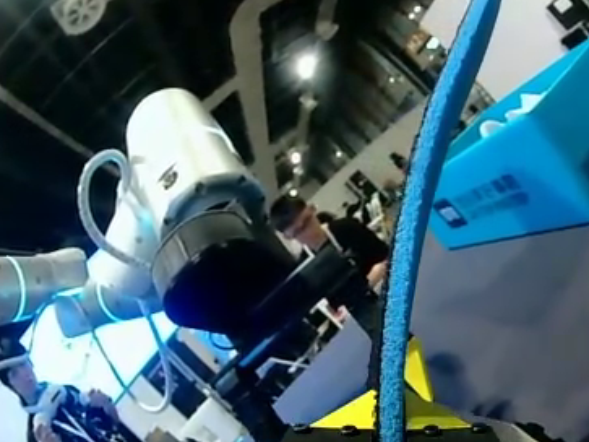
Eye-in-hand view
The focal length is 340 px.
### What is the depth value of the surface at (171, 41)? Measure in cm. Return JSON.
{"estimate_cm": 466.7}

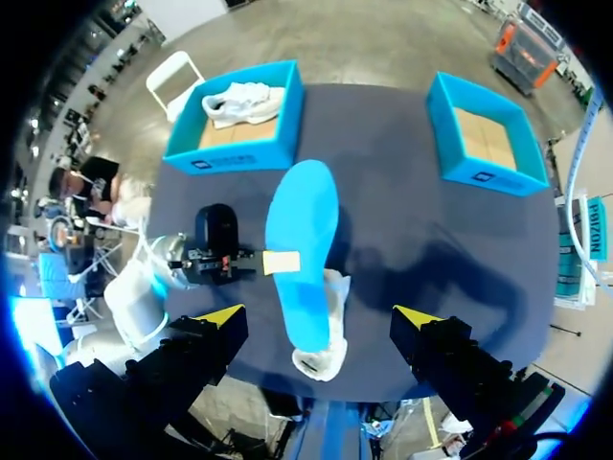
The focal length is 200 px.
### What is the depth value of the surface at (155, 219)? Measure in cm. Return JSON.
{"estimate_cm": 57.1}

